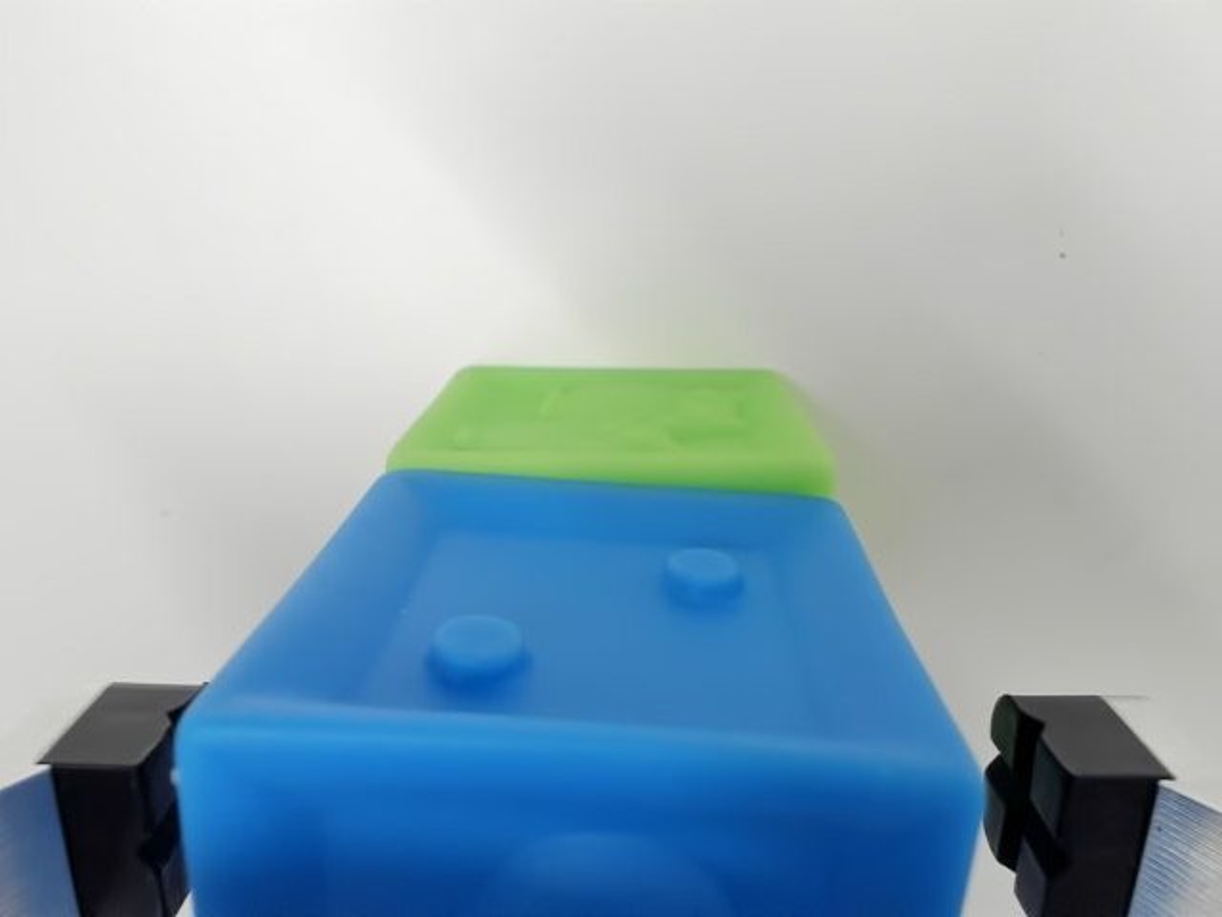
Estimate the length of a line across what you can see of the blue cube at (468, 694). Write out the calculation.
Actual size ≈ 5.4 cm
Edges: (203, 694), (936, 694)
Size in pixels = 936 - 203 = 733 px
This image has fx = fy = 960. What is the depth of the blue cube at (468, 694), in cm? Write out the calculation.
Distance from the camera = focal length · actual size / size in pixels = 960 · 5.4 / 733 = 7.1 cm
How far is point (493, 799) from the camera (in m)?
0.07
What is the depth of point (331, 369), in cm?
16.6
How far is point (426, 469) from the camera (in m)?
0.12
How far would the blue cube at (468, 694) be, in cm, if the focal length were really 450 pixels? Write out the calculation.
Distance from the camera = focal length · actual size / size in pixels = 450 · 5.4 / 733 = 3.3 cm
